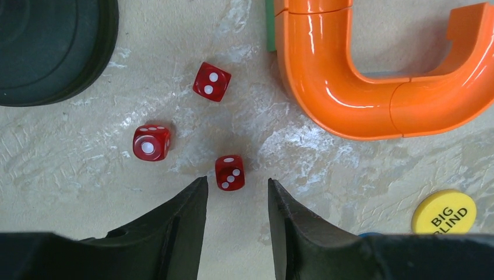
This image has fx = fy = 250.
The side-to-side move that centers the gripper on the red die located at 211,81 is 1.3 centimetres to the left.
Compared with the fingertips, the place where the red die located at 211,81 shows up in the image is higher.
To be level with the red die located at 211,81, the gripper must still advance 3.2 centimetres.
